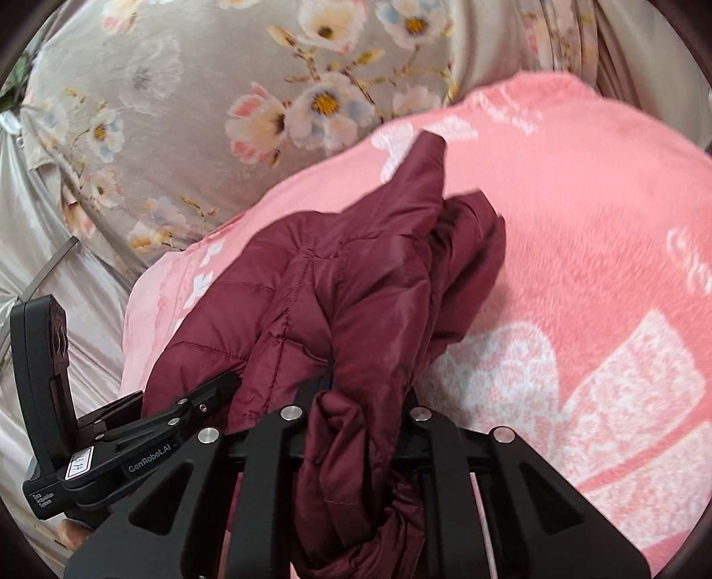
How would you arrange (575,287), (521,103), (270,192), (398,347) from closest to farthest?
(398,347), (575,287), (521,103), (270,192)

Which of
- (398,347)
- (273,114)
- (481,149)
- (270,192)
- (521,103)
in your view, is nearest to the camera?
(398,347)

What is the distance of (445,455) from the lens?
59mm

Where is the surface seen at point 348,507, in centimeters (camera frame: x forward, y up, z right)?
(5.9, -6.2, -0.2)

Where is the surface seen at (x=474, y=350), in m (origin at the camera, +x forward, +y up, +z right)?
(0.193, -0.048, 0.091)

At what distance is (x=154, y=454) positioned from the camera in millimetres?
80

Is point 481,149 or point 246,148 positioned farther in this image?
point 246,148

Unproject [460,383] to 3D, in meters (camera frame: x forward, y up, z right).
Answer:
(0.183, -0.070, 0.077)

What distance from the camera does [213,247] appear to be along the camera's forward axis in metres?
0.734

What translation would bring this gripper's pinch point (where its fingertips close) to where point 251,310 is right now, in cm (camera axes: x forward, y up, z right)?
(5.0, 2.1, -7.4)

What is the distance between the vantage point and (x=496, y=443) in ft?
0.202

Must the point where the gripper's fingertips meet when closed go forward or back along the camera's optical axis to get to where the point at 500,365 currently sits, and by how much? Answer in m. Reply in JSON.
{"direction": "forward", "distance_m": 0.045}

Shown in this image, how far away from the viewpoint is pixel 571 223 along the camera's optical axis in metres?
0.207

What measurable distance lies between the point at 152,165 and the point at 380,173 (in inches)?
24.42

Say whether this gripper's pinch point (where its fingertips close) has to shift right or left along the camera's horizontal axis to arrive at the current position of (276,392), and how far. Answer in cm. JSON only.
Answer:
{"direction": "left", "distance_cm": 3.8}

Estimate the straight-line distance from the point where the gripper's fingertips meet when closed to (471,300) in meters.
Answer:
0.068

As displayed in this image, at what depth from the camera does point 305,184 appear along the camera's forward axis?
0.612 meters

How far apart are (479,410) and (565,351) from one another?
7.6cm

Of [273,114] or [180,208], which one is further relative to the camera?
[180,208]

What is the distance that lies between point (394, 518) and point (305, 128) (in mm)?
721

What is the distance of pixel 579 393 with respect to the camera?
127 millimetres

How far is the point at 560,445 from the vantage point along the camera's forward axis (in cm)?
11.5

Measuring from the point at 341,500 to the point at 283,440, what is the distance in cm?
2.4

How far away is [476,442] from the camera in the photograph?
69 millimetres

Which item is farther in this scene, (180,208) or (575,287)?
(180,208)

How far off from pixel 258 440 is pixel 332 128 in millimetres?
703

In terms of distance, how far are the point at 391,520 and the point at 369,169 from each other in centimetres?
55.5
